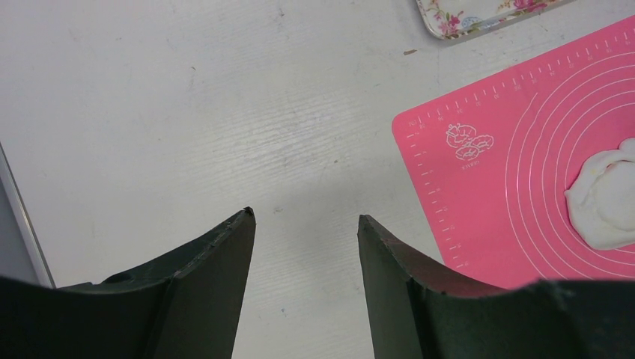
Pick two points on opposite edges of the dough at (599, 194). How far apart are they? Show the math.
Actual size ≈ 9.3 cm
Opposite edges: (599, 152), (599, 249)
Apparent size = 249 − 152 = 97 px
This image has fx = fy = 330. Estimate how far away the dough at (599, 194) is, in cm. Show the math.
Depth = focal length × actual size ÷ apparent size = 330 × 9.3 ÷ 97 = 31.6 cm
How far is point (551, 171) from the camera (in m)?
0.31
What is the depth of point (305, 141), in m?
0.30
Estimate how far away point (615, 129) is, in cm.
30.7
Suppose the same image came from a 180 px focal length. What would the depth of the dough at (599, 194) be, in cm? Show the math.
Depth = focal length × actual size ÷ apparent size = 180 × 9.3 ÷ 97 = 17.3 cm
